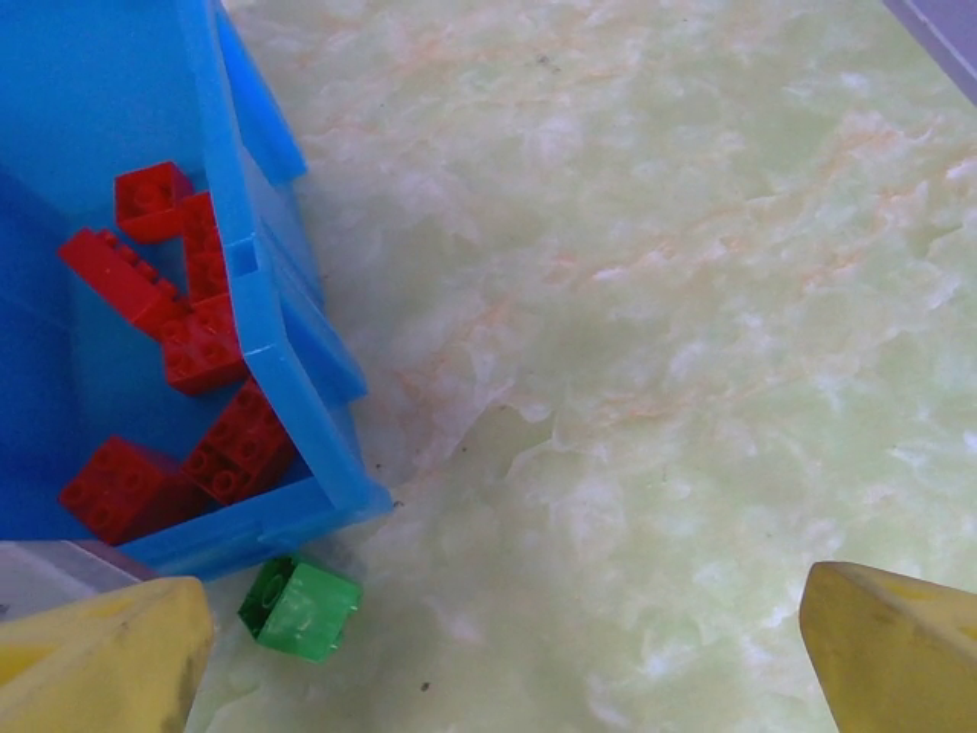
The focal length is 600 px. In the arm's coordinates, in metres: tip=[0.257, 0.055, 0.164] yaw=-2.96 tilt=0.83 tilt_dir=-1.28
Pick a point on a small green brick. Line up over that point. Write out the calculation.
Small green brick: pixel (296, 607)
Where the gripper would land: (552, 607)
Offset right in the picture ≈ -0.094 m
Offset up in the picture ≈ 0.001 m
Picture right, in the arm's axes = (cos(yaw), sin(yaw)) = (cos(-2.96), sin(-2.96)) = (-0.984, -0.181)
Picture up, in the arm's axes = (-sin(yaw), cos(yaw)) = (0.181, -0.984)
Move = offset right × picture right + offset up × picture up = -0.094 × (-0.984, -0.181) + 0.001 × (0.181, -0.984) = (0.093, 0.016) m
Target = tip + move = (0.257, 0.055) + (0.093, 0.016) = (0.350, 0.071) m
Distance to move = √(0.093² + 0.016²) = 0.094 m
Lined up already (within 0.02 m)? 0.094 ≥ 0.02, so no
